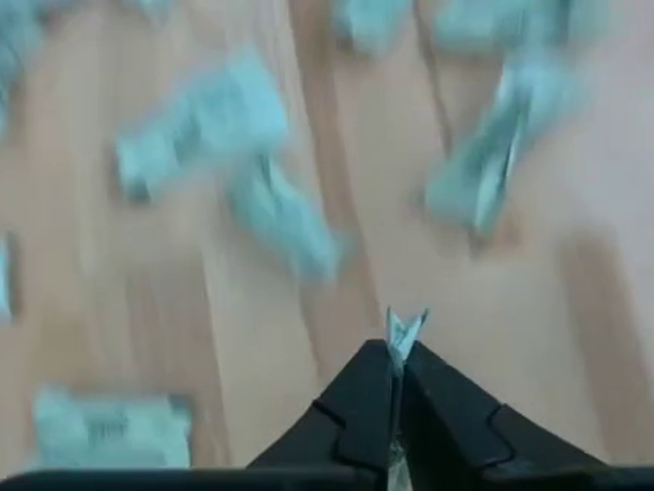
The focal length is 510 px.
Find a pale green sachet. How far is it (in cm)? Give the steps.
Position in the image: (220, 123)
Opposite edges: (117, 159), (277, 94)
Size in the image = √((277 − 117)² + (159 − 94)²) = 173 px
Actual size ≈ 5.9 cm
Distance = focal length × actual size / size in the image = 510 × 5.9 / 173 = 17.4 cm
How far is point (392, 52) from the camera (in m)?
0.18
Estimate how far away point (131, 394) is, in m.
0.17
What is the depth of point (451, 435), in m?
0.07
